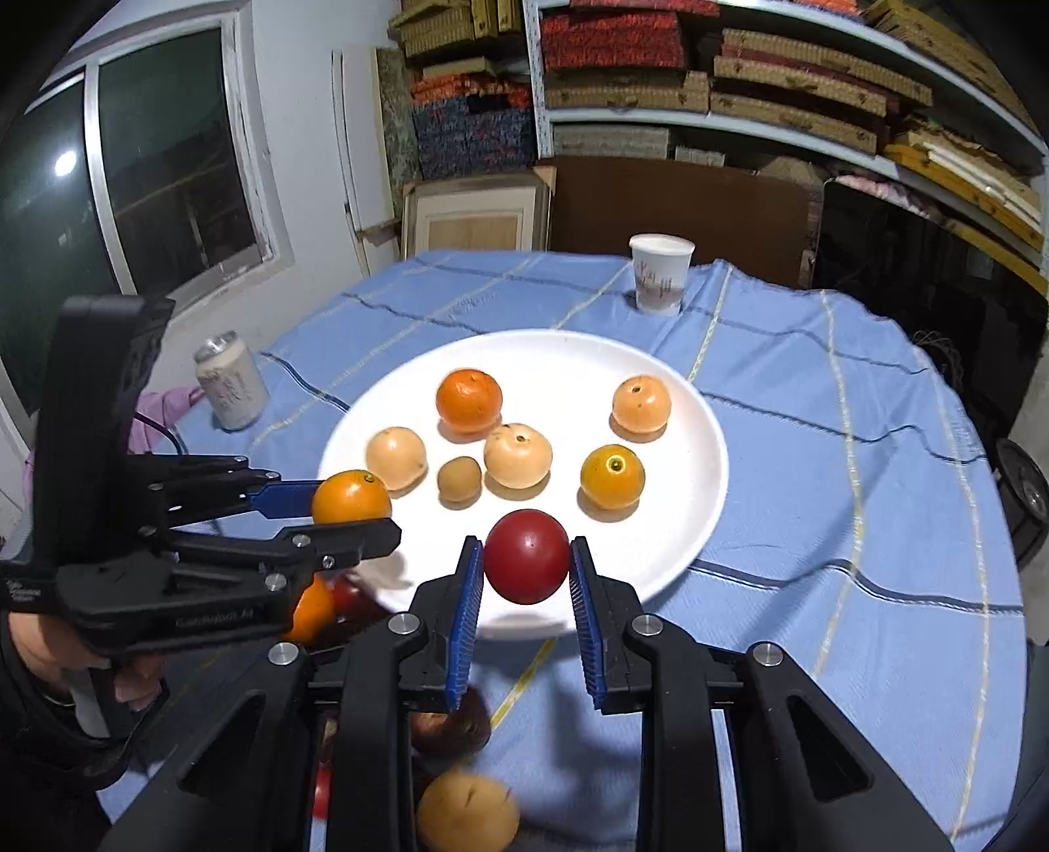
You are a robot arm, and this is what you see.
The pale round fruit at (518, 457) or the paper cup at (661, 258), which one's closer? The pale round fruit.
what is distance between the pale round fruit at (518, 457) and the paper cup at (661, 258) About 294 mm.
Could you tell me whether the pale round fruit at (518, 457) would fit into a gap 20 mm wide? No.
